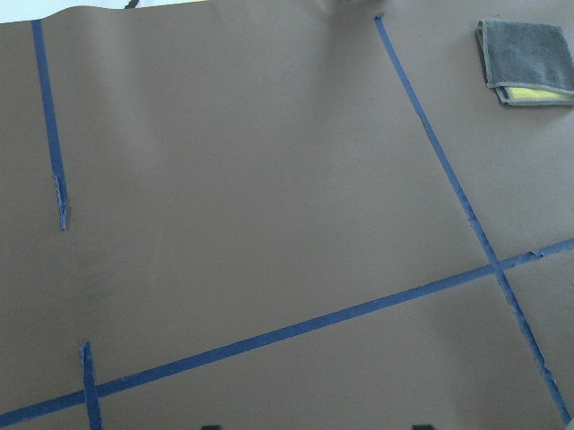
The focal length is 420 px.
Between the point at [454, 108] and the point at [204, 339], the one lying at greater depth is the point at [454, 108].
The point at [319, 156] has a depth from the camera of 45.0 centimetres.
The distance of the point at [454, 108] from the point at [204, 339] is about 38.7 centimetres.
